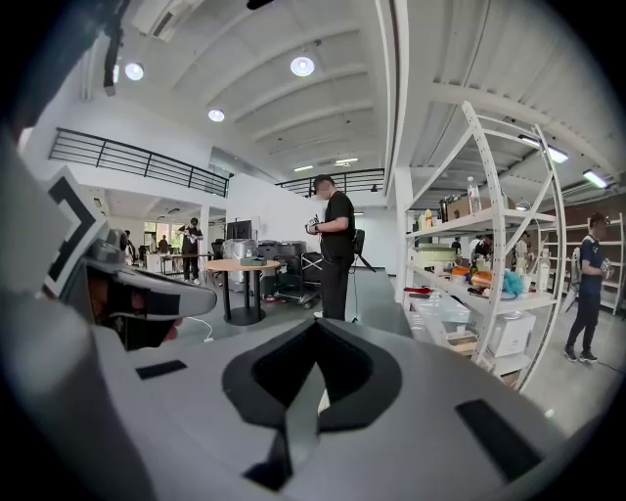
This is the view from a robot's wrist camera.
estimated depth of pixel (360,309) - 2.06 m
pixel (284,209) observed depth - 3.92 m
pixel (280,219) range from camera - 3.97 m
sensor-to-pixel (330,155) distance - 6.29 m
